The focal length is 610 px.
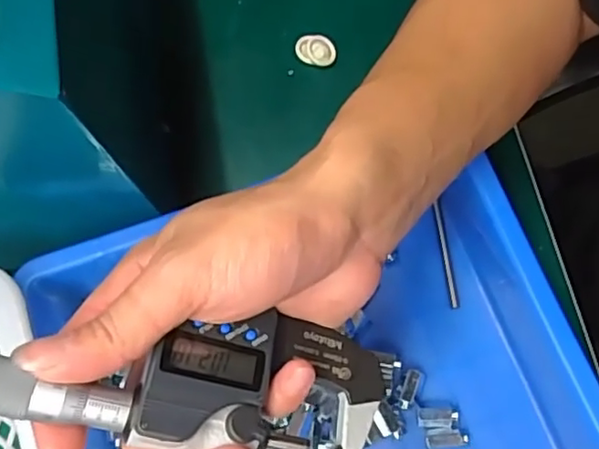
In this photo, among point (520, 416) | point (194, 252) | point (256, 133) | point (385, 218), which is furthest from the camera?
point (256, 133)

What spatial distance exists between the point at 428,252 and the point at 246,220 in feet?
0.571

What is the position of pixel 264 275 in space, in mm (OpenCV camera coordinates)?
(-11, 16, 198)

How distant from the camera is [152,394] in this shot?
19.8 cm

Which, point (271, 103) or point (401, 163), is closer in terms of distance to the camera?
point (401, 163)

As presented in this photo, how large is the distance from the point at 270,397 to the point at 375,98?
0.124 m

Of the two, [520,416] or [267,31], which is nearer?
[520,416]

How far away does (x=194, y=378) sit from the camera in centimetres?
20.6

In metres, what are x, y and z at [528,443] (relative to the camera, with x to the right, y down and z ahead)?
(0.121, 0.116, 0.313)

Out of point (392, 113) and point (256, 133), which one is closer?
point (392, 113)

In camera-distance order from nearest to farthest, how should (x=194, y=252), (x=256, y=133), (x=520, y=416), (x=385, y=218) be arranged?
(x=194, y=252) < (x=385, y=218) < (x=520, y=416) < (x=256, y=133)

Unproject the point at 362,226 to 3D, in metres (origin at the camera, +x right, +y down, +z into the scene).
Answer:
(0.023, 0.001, 0.221)

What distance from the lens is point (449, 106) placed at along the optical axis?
252mm

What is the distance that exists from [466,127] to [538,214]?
0.396 ft

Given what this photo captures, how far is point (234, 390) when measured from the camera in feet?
0.685

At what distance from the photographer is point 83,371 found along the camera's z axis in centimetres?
19.4

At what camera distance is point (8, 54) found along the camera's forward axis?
219mm

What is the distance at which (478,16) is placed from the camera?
276 millimetres

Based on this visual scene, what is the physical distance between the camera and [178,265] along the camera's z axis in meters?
0.195

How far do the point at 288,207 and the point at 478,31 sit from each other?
0.133 metres

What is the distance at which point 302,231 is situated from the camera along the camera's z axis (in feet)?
0.669

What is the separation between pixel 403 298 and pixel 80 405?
19.4 centimetres

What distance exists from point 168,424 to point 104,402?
0.022 metres
